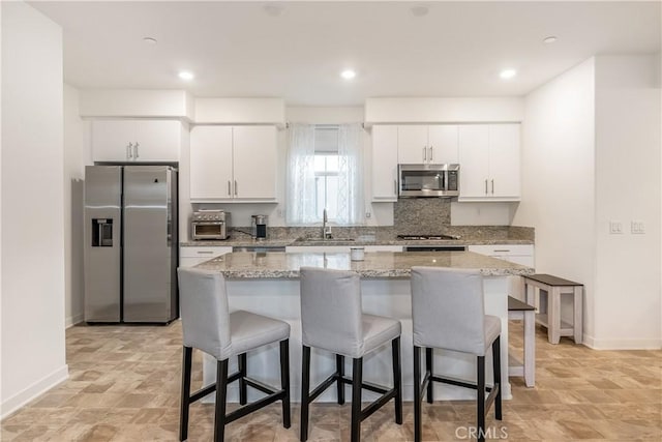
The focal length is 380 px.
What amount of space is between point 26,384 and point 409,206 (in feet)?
13.6

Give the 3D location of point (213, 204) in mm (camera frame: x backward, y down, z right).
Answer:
(-4922, -215, -1522)

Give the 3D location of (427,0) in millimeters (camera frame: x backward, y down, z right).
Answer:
(-2490, -1445, 634)

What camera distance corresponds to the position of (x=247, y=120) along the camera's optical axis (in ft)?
15.0

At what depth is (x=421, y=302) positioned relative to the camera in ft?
6.48

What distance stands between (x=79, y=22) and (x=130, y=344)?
2.72m

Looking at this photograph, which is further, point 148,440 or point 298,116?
point 298,116

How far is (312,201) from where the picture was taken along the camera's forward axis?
494 centimetres

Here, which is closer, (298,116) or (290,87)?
(290,87)

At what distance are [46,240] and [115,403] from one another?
120 cm

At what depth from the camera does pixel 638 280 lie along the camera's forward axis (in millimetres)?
3373

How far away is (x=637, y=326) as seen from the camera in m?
3.39

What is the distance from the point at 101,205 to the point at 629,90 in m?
5.24

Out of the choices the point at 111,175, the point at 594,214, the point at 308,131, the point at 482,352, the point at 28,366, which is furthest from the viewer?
the point at 308,131

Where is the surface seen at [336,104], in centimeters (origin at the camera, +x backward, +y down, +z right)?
(-488, -150, 7)

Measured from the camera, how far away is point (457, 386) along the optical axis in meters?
2.38

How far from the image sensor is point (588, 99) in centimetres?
345

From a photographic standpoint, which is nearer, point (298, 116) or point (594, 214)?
point (594, 214)

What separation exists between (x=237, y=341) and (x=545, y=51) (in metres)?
3.40

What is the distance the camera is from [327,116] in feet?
16.4

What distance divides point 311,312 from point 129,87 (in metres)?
3.62

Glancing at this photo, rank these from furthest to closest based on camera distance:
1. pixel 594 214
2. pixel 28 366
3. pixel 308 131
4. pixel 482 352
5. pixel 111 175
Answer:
pixel 308 131, pixel 111 175, pixel 594 214, pixel 28 366, pixel 482 352

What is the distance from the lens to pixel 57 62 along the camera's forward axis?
2.76 meters
